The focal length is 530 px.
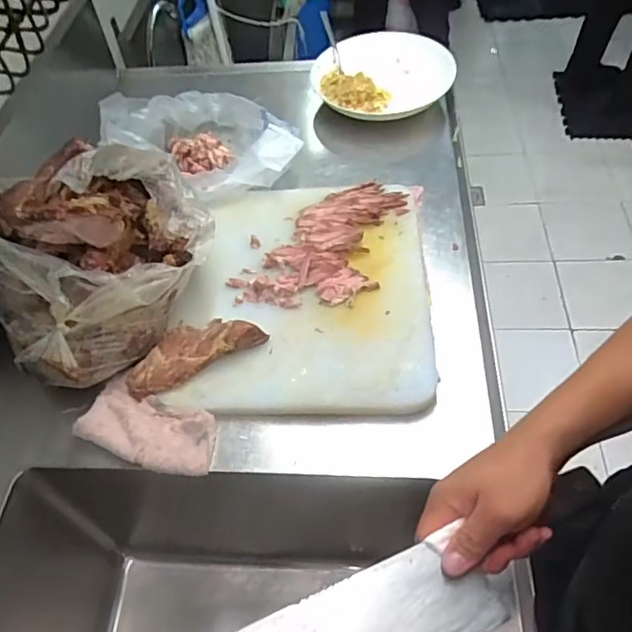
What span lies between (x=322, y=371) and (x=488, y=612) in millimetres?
347

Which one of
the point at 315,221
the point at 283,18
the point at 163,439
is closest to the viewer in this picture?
the point at 163,439

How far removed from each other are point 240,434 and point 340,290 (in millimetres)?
238

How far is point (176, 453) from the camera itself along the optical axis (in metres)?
0.593

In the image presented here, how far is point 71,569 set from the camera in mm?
726

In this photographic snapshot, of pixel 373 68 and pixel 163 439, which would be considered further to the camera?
pixel 373 68

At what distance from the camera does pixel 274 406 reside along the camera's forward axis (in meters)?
0.637

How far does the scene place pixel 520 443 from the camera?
40.2cm

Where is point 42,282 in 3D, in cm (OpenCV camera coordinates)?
(-30.4, -3.3, 59.3)

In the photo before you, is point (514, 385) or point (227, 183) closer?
point (227, 183)

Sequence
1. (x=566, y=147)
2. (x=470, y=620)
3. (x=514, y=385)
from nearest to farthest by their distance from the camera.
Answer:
(x=470, y=620), (x=514, y=385), (x=566, y=147)

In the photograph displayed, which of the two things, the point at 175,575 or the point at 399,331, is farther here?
the point at 175,575

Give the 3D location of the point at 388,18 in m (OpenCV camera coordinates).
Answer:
(0.328, -1.346, 2.632)

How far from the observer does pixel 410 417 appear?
24.83 inches

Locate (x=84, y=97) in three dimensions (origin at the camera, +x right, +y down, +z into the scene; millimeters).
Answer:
(-440, -404, 1050)

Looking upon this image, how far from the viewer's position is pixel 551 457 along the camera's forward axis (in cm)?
38.3

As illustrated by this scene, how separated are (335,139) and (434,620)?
2.587ft

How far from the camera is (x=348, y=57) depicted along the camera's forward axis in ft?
3.500

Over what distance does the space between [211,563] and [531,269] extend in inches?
57.80

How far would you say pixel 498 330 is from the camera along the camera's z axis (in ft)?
5.697

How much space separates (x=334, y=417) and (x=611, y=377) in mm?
321

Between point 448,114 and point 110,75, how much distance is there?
687mm

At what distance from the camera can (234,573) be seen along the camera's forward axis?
84.7 cm
